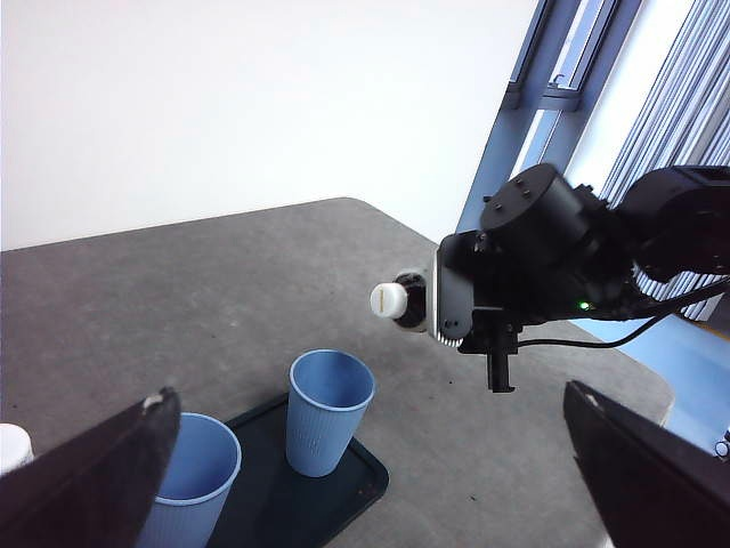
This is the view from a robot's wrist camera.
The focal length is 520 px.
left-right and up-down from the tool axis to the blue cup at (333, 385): 1.7 in left and 9.0 in down.
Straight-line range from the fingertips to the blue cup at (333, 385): 17.0 in.
